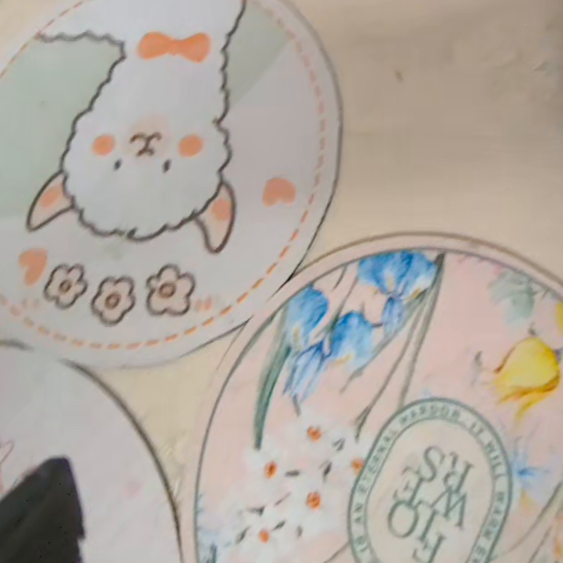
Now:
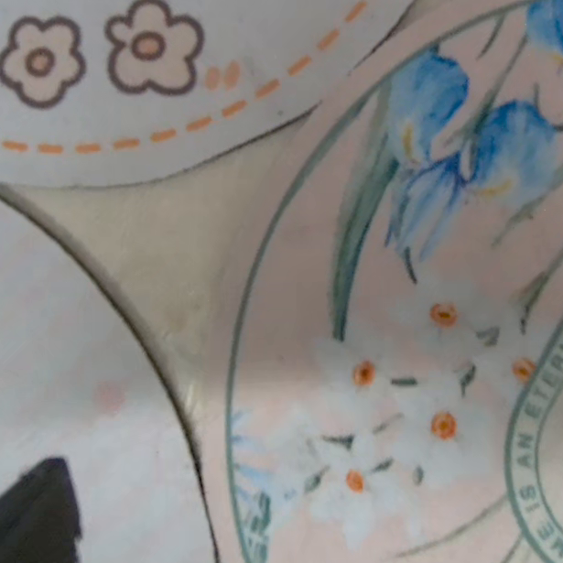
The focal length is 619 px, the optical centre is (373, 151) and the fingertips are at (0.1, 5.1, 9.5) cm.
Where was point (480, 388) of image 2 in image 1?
[333, 476]
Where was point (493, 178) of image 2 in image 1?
[341, 354]
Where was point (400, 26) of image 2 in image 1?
[293, 274]
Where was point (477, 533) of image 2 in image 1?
out of view
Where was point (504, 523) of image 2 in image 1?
[347, 560]
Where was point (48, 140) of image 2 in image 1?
[113, 342]
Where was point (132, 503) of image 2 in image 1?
[139, 551]
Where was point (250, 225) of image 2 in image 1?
[213, 385]
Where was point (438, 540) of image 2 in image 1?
out of view
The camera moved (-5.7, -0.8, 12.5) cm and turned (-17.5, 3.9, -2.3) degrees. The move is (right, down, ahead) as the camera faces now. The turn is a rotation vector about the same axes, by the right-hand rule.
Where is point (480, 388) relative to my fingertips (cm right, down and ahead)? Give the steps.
Same point in image 1: (333, 476)
Lens distortion: small
Corrected for the turn = (333, 476) rotated by (17.5, -3.9, 2.3) degrees = (288, 261)
Shift in x = 288 - 480 = -192 px
Pixels from centre = 288 - 373 = -85 px
Depth = (focal length * move right - pixels from centre * move ahead) / shift = (619 * (-5.7) - (-85) * 12.5) / (-192) = (-3528.3 - (-1062.5)) / (-192) = -2465.8 / (-192) = 12.8 cm
Right of the camera ≈ 2.2 cm
Down from the camera ≈ 4.6 cm
Offset = (right, down, depth) - fingertips = (2.2, 4.6, 12.8) - (0.1, 5.1, 9.5) = (2.1, -0.5, 3.3) cm
Would the fingertips close on that exact spot? no
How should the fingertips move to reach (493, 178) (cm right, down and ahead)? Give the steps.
Same point in image 1: (341, 354)
Lens distortion: small
Corrected for the turn = (341, 354) rotated by (17.5, -3.9, 2.3) degrees = (297, 156)
Shift in x = 297 - 493 = -196 px
Pixels from centre = 297 - 373 = -76 px
Depth = (focal length * move right - pixels from centre * move ahead) / shift = (619 * (-5.7) - (-76) * 12.5) / (-196) = (-3528.3 - (-950)) / (-196) = -2578.3 / (-196) = 13.2 cm
Right of the camera = (x - centre x) * depth / focal length = (493 - 373) * 13.2 / 619 = 2.6 cm
Down from the camera = (y - centre y) * depth / focal length = (178 - 151) * 13.2 / 619 = 0.6 cm
Offset = (right, down, depth) - fingertips = (2.6, 0.6, 13.2) - (0.1, 5.1, 9.5) = (2.5, -4.5, 3.7) cm
Would the fingertips close on that exact spot? no
